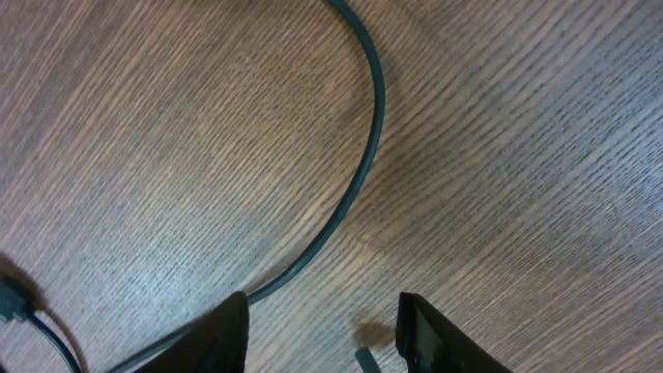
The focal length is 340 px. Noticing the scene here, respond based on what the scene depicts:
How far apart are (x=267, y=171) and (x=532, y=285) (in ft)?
0.381

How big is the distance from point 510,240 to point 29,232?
0.219 m

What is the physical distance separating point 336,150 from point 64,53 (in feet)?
0.424

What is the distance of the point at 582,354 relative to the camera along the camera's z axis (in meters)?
0.132

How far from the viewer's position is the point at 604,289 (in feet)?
0.421

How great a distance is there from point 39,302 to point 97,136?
9.0cm

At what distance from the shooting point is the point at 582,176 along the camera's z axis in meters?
0.125

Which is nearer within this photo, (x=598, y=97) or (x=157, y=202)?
(x=598, y=97)

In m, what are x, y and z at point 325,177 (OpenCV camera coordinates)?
(-0.001, -0.003, 0.138)

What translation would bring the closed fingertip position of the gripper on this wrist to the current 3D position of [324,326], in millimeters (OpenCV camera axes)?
(-1, 27, 51)

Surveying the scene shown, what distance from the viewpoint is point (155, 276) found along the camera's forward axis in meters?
0.155

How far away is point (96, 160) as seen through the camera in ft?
0.498

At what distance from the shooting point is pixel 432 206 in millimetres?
134

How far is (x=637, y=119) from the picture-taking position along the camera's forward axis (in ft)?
0.395

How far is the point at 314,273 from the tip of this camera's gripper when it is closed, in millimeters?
49

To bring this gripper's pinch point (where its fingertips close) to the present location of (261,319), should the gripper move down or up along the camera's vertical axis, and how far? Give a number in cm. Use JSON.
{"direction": "down", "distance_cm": 2.5}

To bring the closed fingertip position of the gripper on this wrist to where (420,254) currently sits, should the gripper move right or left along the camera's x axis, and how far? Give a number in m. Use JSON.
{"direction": "right", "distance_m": 0.038}

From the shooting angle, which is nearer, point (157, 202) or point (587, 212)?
point (587, 212)

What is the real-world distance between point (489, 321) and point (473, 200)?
51 millimetres

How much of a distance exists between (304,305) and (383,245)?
0.044 meters

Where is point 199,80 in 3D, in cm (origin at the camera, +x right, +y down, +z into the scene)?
(-5.4, -4.5, 14.1)

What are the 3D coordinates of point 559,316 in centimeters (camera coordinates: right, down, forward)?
(9.2, 5.2, 13.2)

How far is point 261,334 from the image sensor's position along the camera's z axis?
150 millimetres

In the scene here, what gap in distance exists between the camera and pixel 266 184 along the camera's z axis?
0.142 metres

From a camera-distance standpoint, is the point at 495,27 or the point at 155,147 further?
the point at 155,147
